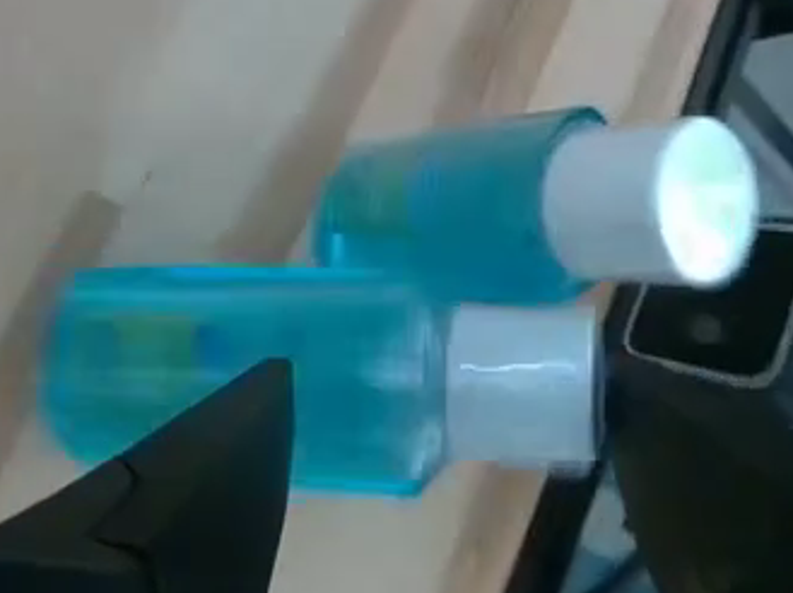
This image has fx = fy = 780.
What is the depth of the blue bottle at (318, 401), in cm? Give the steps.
Real span ≈ 3.4 cm
Endpoints: (313, 487), (328, 270)
Apparent span = √((328 - 313)² + (487 - 270)²) = 218 px
Distance = focal length × real span / apparent span = 780 × 3.4 / 218 = 12.2 cm
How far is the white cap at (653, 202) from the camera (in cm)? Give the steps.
Real span ≈ 3.0 cm
Endpoints: (543, 202), (758, 202)
Apparent span = 758 - 543 = 215 px
Distance = focal length × real span / apparent span = 780 × 3.0 / 215 = 10.9 cm
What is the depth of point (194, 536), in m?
0.065
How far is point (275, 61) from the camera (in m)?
0.170
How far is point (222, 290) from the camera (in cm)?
13.2
